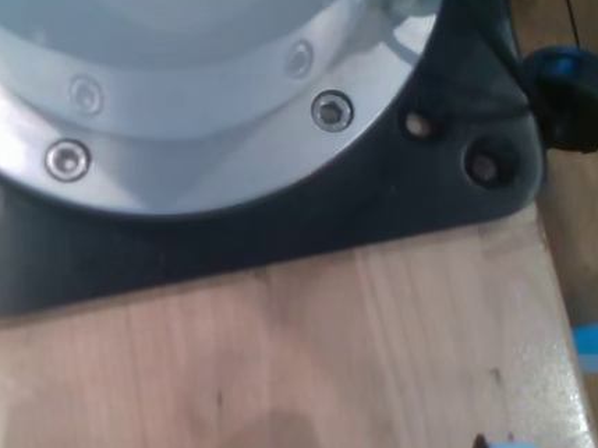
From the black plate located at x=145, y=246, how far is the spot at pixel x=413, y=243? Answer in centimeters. Best guess: 5.9 centimeters.
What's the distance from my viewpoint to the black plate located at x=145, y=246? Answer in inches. I'd say 7.0 inches.
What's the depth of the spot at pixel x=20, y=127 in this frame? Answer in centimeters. Close to 16.7 centimeters.
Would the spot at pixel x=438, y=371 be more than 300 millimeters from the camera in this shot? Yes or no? No
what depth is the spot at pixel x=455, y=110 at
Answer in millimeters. 193 millimeters, roughly.
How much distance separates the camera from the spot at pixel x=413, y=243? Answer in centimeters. Estimated at 19.0 centimeters.
